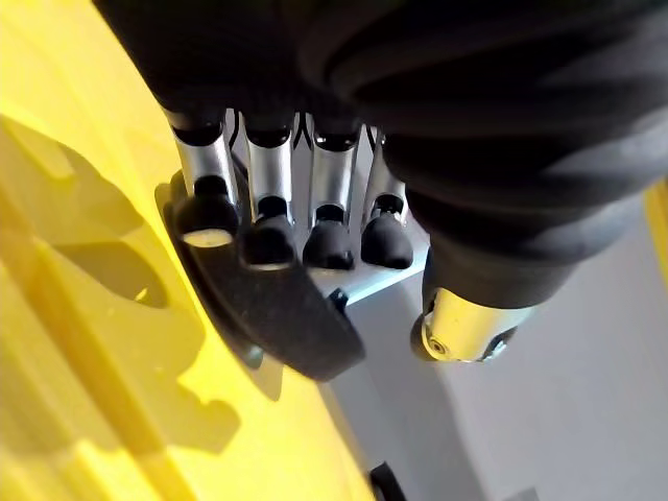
Input: Where along the depth axis is pixel (146,76), counting from the camera?
Options: 1.7 inches | 2.8 inches
Output: 2.8 inches
Input: Where along the depth axis is pixel (225,326), counting from the camera?
Options: 3.8 inches | 5.8 inches | 2.5 inches
Output: 5.8 inches
Input: Where along the depth axis is pixel (239,92), counting from the camera?
Options: 2.1 inches | 3.4 inches
Output: 3.4 inches
Input: Where along the depth axis is pixel (136,233), counting from the camera?
Options: 2.7 inches | 6.6 inches | 10.5 inches | 4.2 inches
Output: 4.2 inches
Input: Where along the depth axis is pixel (620,46), counting from the camera?
Options: 1.7 inches | 3.4 inches
Output: 1.7 inches
Input: Where along the depth axis is pixel (204,209), counting from the camera?
Options: 2.6 inches | 11.7 inches | 4.3 inches | 7.1 inches
Output: 4.3 inches
